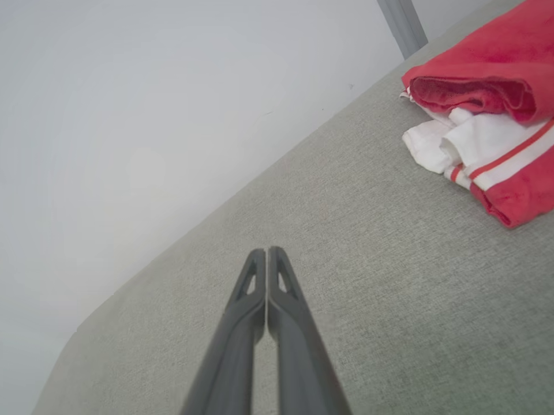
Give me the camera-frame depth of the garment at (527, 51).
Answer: 18.6 cm
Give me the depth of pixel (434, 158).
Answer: 22.7 cm
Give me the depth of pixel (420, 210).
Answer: 21.3 cm
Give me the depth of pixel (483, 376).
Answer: 14.0 cm
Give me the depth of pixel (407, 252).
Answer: 19.9 cm
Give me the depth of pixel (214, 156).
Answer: 53.6 cm
